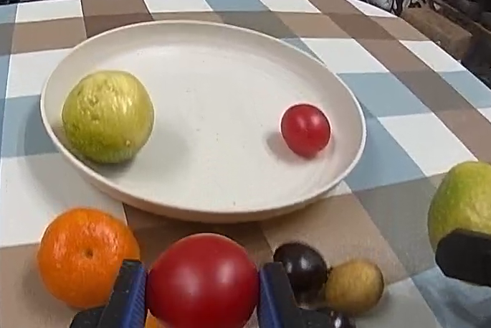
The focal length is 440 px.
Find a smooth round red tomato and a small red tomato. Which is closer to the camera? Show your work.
Smooth round red tomato: pixel (203, 289), depth: about 10.3 cm
Small red tomato: pixel (305, 131), depth: about 28.6 cm
Compare the depths: 10.3 < 28.6
Closer to the camera: smooth round red tomato
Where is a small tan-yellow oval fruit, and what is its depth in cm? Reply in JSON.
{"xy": [354, 284], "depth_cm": 19.6}
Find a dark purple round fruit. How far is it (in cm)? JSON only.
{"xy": [302, 266], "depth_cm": 20.1}
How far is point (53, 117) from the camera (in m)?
0.269
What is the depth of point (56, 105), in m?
0.282
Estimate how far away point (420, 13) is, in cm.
178.6
